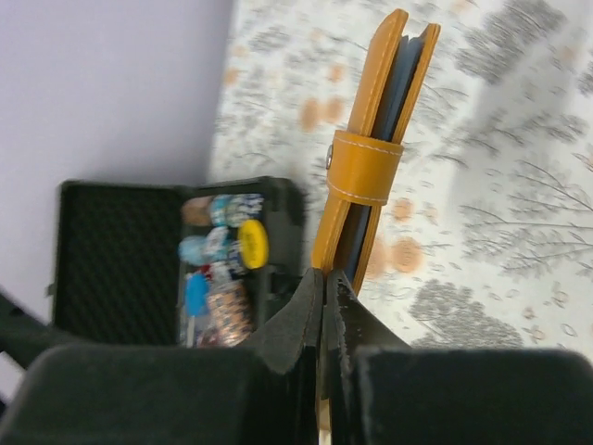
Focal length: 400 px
(1) Find the distance between the surface at (293, 86) and the camera.
Solution: 48.1 centimeters
(2) Find the distance between the surface at (394, 320) and the camera.
Solution: 33.4 centimeters
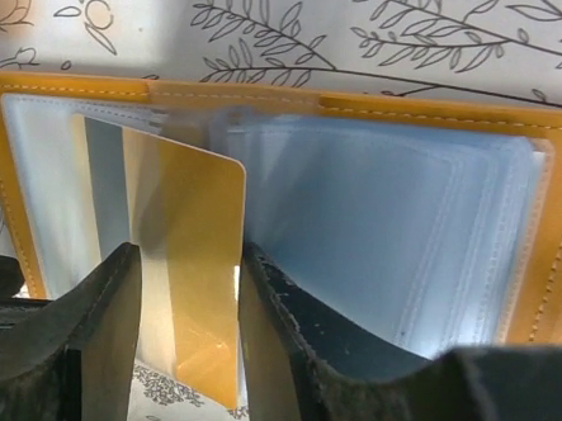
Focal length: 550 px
(3) Find the distance between the surface at (228, 34) and the camera.
Solution: 12.8 centimeters
(4) Find the distance between the surface at (268, 379) and the camera.
Solution: 9.6 centimeters
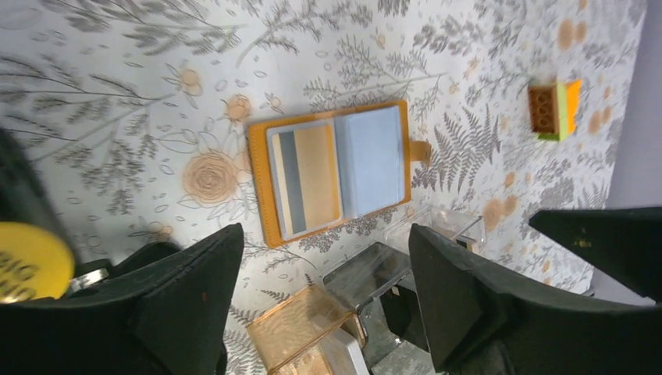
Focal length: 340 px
(5) Find the distance between the surface at (58, 171) and the camera.
Solution: 20.2 centimeters
(6) Find the distance between the surface at (31, 106) and the camera.
Solution: 19.0 centimeters
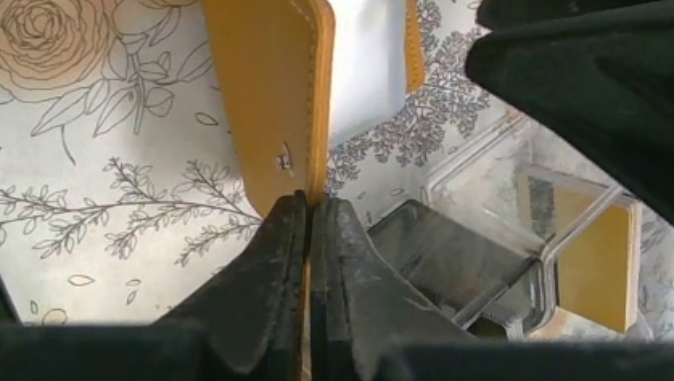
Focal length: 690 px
(7) Find the distance between the surface at (420, 68) and the camera.
Solution: 26.3 centimeters
(8) Find the distance between the surface at (195, 359) and the camera.
Solution: 3.6 centimeters
